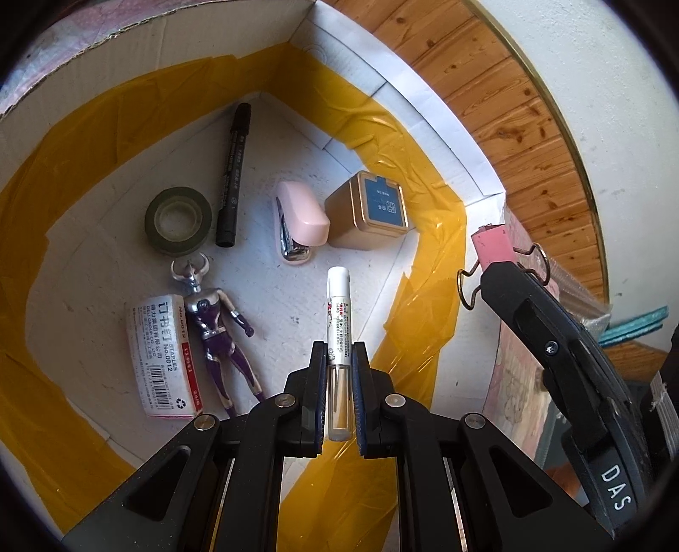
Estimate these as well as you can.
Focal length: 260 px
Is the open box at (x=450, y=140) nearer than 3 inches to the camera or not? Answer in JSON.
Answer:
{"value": false}
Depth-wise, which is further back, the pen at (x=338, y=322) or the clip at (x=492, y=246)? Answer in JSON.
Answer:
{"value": "pen"}
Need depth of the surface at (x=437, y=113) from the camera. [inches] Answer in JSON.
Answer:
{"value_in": 6.1}
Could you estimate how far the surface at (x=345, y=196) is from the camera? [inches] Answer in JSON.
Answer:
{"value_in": 7.6}
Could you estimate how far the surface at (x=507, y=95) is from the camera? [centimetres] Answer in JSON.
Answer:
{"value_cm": 30.7}
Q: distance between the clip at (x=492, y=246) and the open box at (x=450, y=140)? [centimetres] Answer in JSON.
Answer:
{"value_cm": 12.8}
